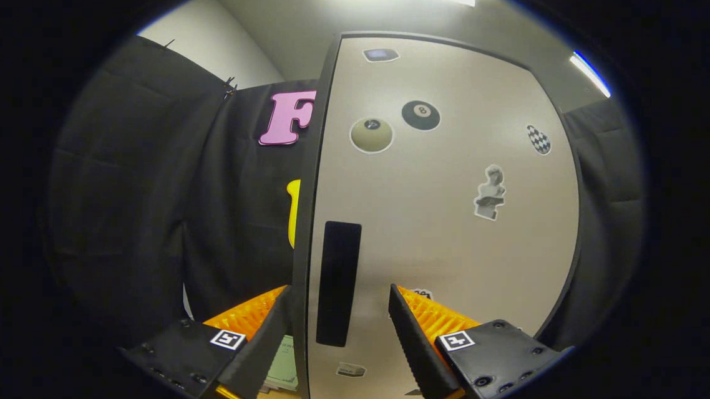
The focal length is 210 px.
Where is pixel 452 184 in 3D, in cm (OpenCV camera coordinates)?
(8.7, -1.5, 16.1)

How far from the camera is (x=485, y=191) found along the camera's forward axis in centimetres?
15.7

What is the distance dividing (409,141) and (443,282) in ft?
0.48

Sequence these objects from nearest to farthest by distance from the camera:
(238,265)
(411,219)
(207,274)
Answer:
1. (411,219)
2. (207,274)
3. (238,265)

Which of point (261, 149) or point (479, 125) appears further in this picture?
point (261, 149)

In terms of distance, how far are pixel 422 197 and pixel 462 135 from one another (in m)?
0.09

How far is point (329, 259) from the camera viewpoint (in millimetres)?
156

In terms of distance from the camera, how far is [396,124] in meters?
0.17

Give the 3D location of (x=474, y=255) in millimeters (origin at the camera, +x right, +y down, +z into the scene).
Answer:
(109, 56, 148)

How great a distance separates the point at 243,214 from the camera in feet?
1.64

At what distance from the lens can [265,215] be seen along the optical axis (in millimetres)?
522

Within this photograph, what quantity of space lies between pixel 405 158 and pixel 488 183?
8.7 centimetres

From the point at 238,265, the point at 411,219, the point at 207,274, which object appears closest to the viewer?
the point at 411,219

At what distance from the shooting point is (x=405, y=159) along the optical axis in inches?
6.59

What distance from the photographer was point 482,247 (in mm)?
149

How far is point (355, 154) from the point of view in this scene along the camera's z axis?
171 mm

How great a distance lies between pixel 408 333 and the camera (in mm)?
88

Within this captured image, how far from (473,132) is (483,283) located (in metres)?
0.17

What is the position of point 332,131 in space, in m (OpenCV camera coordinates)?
(-0.021, -0.073, 0.176)

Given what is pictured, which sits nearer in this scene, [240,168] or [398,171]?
[398,171]

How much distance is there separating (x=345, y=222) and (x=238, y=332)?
122 mm

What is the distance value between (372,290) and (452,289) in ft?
0.24

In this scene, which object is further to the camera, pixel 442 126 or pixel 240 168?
pixel 240 168
